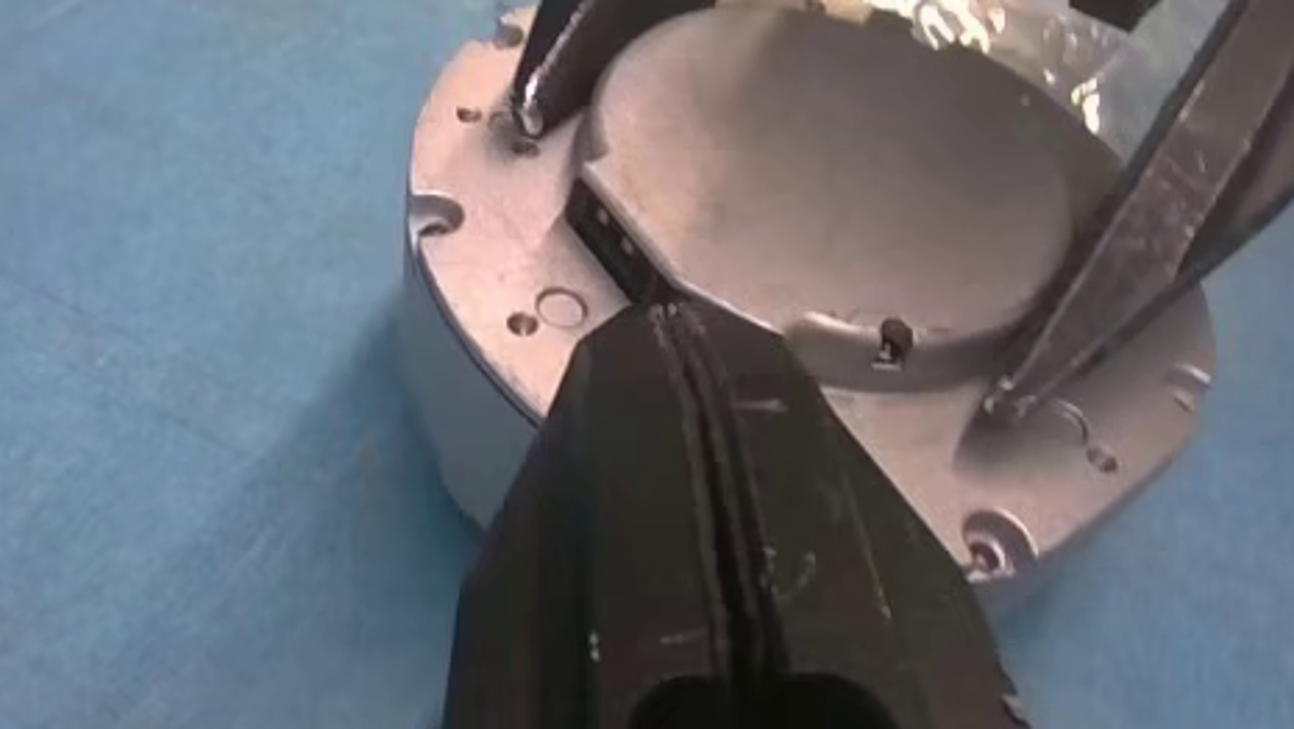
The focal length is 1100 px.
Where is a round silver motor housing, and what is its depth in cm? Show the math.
Pixel: (877, 196)
Edge pixels: (408, 233), (1209, 334)
Size in pixels = √((1209 − 408)² + (334 − 233)²) = 807 px
Actual size ≈ 8.6 cm
Depth = focal length × actual size ÷ size in pixels = 1100 × 8.6 ÷ 807 = 11.7 cm
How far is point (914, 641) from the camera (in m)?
0.061
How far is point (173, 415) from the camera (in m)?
0.139
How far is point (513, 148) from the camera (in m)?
0.124
